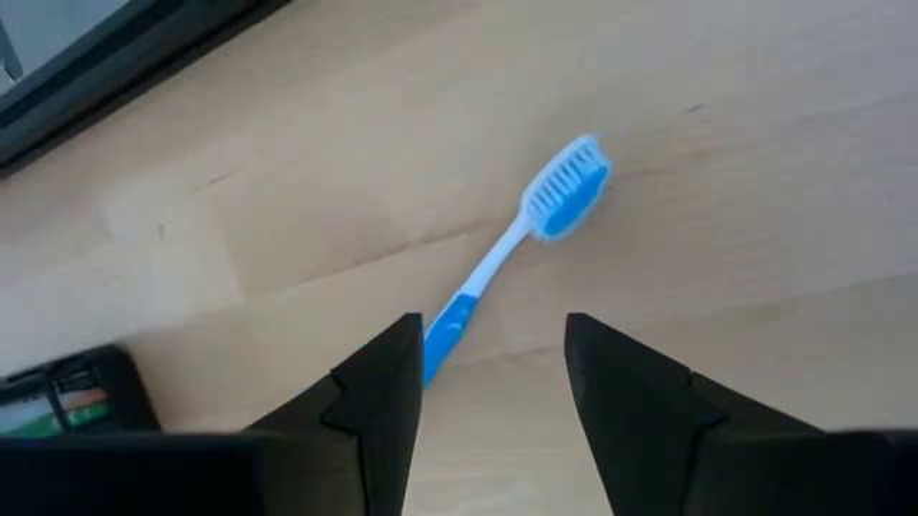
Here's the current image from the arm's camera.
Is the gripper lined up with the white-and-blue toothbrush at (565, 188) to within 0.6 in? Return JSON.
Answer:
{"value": false}
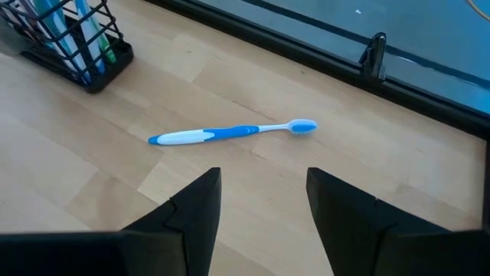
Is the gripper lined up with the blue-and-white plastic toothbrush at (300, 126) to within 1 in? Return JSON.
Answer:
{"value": false}
